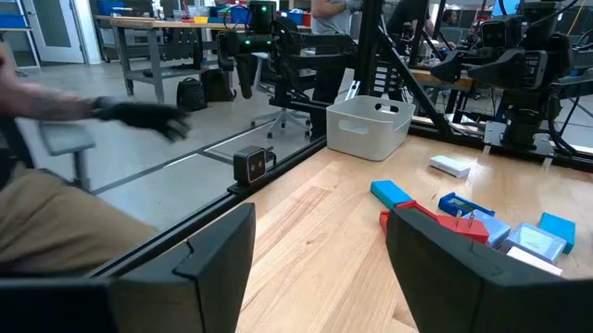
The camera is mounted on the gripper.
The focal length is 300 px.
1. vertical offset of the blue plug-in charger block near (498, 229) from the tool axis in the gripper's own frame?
down 13.9 cm
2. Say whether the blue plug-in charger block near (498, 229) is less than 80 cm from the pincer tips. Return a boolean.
true
